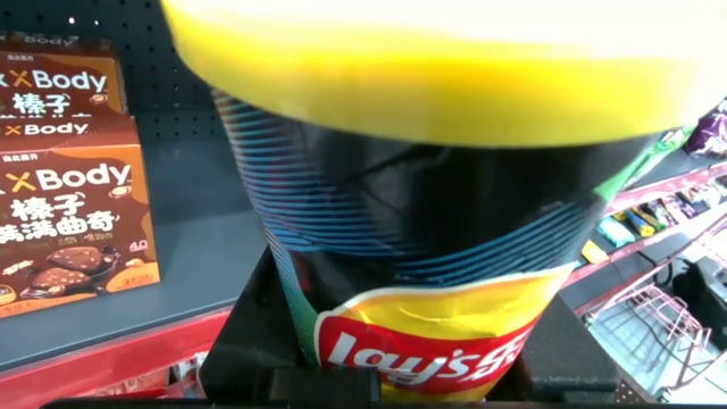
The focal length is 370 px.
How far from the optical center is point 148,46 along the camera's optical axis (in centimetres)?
43.3

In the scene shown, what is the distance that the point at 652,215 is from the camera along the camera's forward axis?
4.778 feet

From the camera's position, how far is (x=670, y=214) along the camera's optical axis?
1530 millimetres

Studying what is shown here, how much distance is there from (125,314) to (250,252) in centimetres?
13.1

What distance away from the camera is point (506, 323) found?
0.061m

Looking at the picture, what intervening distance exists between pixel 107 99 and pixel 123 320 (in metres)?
0.209

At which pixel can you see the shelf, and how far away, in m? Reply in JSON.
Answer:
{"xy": [193, 273], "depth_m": 0.389}

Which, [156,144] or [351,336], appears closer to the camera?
[351,336]

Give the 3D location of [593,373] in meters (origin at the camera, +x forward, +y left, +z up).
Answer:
(0.072, -0.045, -0.033)

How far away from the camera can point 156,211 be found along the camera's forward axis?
0.429m

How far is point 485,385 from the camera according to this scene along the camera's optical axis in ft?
0.241

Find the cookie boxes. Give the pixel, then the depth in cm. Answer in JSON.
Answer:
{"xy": [68, 216], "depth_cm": 27.5}

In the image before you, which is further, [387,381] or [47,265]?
[47,265]

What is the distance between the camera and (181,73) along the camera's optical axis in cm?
47.0

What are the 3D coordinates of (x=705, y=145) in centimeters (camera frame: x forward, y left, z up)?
(109.4, -101.2, 17.0)

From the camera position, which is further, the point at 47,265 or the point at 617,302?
the point at 617,302

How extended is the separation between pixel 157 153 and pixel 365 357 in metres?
0.506

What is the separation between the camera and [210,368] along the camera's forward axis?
0.074 meters

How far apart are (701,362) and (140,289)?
82.96 inches
